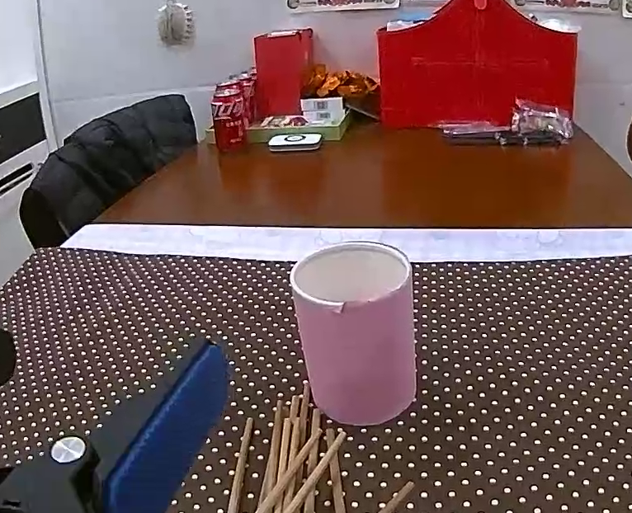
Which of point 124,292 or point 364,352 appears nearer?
point 364,352

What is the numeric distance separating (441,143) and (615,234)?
0.442 metres

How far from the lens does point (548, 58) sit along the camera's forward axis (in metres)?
0.877

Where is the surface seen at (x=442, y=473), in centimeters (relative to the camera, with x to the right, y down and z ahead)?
(7.4, 14.3, 30.1)

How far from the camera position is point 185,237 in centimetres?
64.6

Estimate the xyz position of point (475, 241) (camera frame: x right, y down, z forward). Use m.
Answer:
(0.181, -0.016, 0.558)

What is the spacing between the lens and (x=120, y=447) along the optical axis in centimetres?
8.0

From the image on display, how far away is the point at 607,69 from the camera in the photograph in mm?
1024

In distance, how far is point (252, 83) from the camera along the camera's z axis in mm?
1085

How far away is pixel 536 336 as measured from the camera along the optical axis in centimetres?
40.2

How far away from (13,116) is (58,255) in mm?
974

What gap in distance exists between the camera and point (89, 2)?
1.237 m

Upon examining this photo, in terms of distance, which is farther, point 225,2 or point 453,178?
point 225,2

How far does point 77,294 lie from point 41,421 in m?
0.197

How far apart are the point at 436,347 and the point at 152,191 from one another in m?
0.586

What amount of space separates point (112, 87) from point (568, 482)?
1451 millimetres

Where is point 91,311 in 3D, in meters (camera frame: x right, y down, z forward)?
(-0.247, 0.064, 0.515)

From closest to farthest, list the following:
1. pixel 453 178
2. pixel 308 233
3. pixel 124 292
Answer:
pixel 124 292 < pixel 308 233 < pixel 453 178

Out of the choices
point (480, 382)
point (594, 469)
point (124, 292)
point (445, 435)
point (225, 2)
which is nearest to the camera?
point (594, 469)

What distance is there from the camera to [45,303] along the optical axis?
1.735 feet

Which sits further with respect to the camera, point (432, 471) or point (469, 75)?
point (469, 75)

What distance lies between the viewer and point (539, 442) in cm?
30.6

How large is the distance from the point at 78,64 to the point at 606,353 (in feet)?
4.947
